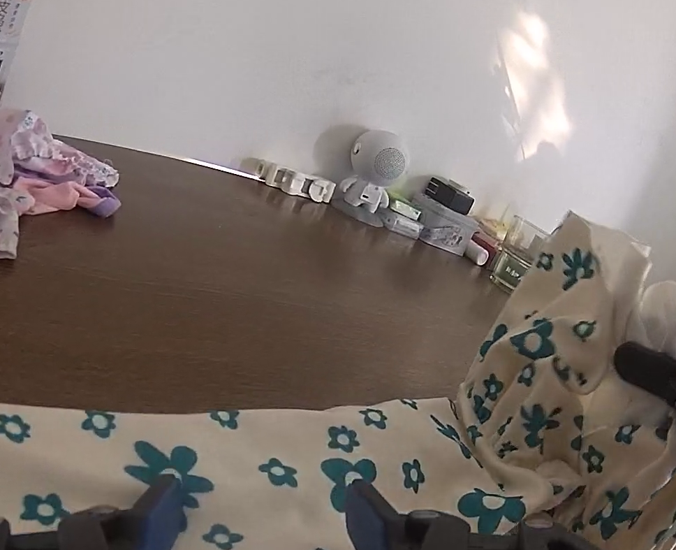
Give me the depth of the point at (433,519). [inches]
About 3.9 in from the camera.

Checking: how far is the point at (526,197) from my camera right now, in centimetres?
Around 95.4 cm.

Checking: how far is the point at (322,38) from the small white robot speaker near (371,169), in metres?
They're about 0.197 m apart.

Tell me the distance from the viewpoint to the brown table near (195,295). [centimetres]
I'd estimate 31.0 cm.

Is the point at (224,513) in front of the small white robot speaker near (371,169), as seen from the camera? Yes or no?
Yes.

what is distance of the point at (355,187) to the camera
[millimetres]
I'd say 734 mm.

